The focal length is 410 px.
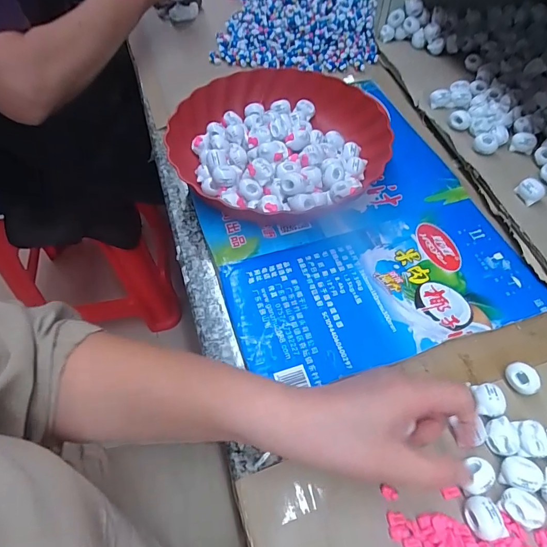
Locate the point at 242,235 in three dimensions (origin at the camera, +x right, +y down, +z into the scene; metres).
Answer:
(-0.033, -0.041, 0.428)

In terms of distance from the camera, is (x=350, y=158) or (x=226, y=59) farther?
(x=226, y=59)

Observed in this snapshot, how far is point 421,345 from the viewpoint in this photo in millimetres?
356

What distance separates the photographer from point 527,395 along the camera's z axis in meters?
0.33

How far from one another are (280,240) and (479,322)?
0.20m

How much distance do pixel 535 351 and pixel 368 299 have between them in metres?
0.15

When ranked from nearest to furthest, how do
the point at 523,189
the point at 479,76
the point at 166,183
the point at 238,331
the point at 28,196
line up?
the point at 238,331, the point at 523,189, the point at 166,183, the point at 479,76, the point at 28,196

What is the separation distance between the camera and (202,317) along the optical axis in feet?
1.27

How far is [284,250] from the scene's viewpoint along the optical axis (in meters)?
0.42

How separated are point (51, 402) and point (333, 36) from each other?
0.61m

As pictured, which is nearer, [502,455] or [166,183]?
[502,455]

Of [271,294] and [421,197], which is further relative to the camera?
[421,197]

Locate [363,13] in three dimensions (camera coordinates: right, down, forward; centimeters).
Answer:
(14.4, -41.8, 64.5)

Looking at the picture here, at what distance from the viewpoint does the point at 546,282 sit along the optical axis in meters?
0.38

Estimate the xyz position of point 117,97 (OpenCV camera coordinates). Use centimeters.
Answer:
(-26.0, -29.2, 67.3)

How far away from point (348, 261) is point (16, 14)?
1.745 ft

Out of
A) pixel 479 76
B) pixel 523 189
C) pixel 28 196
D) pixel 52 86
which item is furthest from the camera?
pixel 28 196

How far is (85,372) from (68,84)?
1.696 ft

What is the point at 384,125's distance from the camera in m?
0.46

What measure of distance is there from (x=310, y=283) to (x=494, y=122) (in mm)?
307

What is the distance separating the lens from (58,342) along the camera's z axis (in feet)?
0.94

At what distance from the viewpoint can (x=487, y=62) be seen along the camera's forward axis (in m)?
0.56

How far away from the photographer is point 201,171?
0.46 meters
